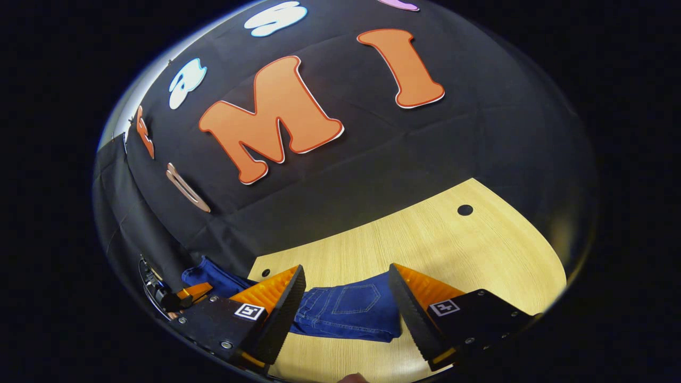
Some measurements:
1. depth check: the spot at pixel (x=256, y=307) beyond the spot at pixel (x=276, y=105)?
No
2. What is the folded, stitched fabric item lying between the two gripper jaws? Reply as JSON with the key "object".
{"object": "jeans"}
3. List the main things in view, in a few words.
Gripper jaws, table, denim clothing, dark cloth, decorative letters
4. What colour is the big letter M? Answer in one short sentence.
The letter M is orange.
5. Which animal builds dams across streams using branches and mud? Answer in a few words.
The beaver
